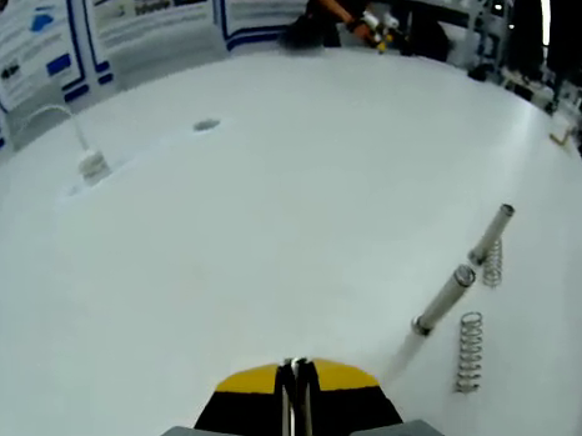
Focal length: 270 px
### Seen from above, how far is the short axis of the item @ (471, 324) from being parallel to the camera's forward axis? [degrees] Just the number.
69

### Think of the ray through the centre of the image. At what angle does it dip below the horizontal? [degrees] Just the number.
44

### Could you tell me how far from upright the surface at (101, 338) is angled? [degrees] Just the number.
90

